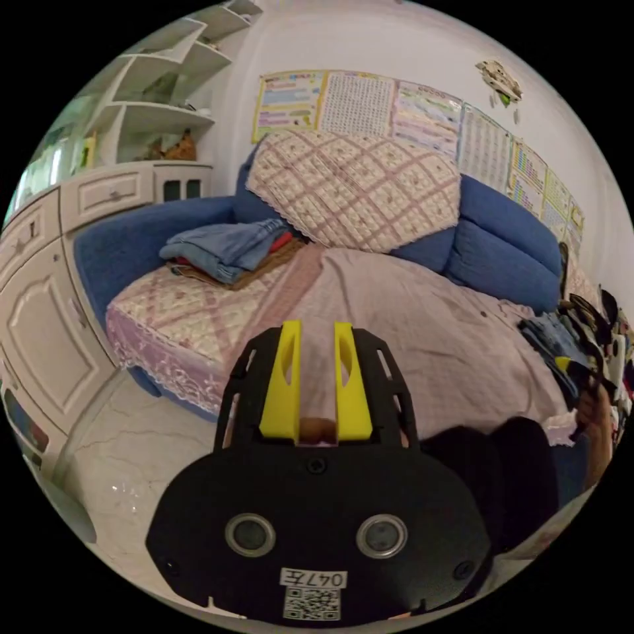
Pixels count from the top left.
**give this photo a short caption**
gripper facing a sofa with clothes on it

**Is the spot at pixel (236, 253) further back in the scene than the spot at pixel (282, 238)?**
nope

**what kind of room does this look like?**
a living room

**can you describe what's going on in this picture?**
a black gripper with yellow fingers is held out in front of a blue sofa with patterned quilted covers. there's a folded stack of clothes on the left side of the sofa and a messier pile of clothes on the right. white cabinets and shelves stand on the left, and colorful posters hang on the wall behind.

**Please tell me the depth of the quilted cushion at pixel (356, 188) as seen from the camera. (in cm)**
approximately 93.4 centimeters

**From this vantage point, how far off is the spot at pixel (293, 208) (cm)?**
approximately 101.2 centimeters

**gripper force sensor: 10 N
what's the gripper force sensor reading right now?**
the gripper force sensor reads 10 N.

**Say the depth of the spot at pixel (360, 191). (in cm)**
approximately 93.7 centimeters

